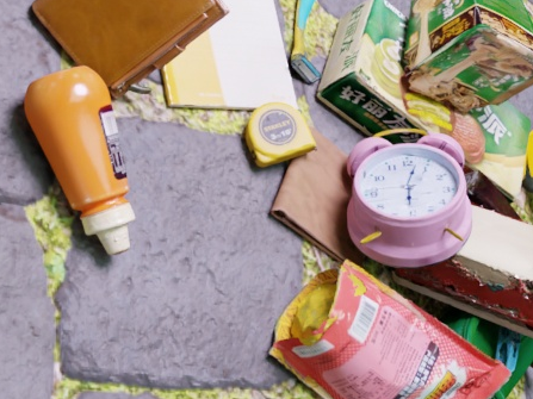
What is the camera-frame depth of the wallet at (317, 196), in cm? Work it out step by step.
Edge pixels: (274, 197), (364, 259)
Real span across the view ≈ 10.4 cm
Span in the image = sqrt((364 - 274)^2 + (259 - 197)^2) = 109 px
Focal length ≈ 1090 px
Depth = focal length * real span / span in the image = 1090 * 10.4 / 109 = 104.0 cm
